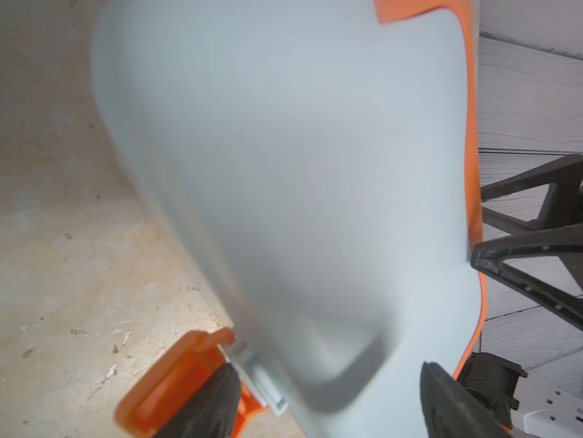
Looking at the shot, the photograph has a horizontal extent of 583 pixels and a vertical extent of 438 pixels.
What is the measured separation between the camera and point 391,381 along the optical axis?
97 millimetres

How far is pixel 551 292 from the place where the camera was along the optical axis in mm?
108

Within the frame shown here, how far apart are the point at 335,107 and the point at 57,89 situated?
16.7cm

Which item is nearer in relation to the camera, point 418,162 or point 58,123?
point 418,162

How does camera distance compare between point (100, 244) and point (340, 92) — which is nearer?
point (340, 92)

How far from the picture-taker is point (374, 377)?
0.098 meters

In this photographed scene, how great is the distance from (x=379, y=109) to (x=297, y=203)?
4.4 centimetres

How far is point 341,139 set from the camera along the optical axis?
0.077m

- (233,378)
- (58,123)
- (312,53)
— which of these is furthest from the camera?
(58,123)

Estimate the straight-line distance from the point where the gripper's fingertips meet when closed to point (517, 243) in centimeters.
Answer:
10.1

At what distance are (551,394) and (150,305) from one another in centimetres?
49.4

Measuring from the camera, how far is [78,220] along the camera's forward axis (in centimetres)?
16.4

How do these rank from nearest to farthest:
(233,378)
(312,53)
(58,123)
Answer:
(312,53)
(233,378)
(58,123)

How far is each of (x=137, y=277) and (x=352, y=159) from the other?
0.171 metres

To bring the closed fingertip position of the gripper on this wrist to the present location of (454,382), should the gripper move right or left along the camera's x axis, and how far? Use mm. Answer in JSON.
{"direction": "right", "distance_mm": 40}

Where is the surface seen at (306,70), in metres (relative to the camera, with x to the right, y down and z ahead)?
(0.005, -0.036, 0.066)

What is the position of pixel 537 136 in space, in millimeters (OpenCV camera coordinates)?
(499, -157, 442)

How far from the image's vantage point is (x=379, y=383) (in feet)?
0.323

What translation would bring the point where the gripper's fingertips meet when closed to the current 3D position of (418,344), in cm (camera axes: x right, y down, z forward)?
(4.4, -0.2, 0.7)

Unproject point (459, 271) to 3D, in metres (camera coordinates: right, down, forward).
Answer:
(0.078, 0.023, 0.104)

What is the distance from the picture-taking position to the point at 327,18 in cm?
6.8

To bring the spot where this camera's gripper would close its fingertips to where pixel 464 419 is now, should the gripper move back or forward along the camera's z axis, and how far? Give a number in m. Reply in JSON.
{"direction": "back", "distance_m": 0.035}

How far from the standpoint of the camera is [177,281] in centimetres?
19.5

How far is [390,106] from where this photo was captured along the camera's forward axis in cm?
8.4

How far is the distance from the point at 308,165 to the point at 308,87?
1.9cm

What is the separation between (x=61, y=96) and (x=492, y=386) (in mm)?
547

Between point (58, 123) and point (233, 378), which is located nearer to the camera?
point (233, 378)
